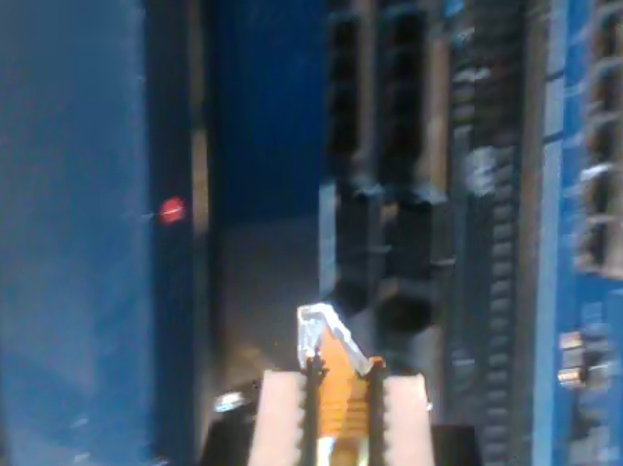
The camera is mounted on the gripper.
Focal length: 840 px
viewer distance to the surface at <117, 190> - 0.396 m
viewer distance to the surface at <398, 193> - 0.262 m
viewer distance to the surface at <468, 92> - 0.239 m
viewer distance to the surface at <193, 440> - 0.404 m
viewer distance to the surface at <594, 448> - 0.232 m
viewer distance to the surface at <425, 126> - 0.248 m
